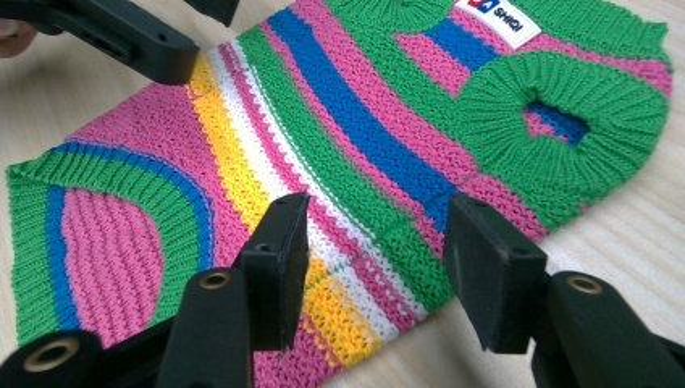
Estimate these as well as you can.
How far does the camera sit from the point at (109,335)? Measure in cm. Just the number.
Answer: 12.8
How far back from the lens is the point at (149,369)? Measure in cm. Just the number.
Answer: 6.2
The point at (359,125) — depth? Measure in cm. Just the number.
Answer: 14.3
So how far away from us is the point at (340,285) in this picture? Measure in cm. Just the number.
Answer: 11.8
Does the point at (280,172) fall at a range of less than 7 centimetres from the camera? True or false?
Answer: false
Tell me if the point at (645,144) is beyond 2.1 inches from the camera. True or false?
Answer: true
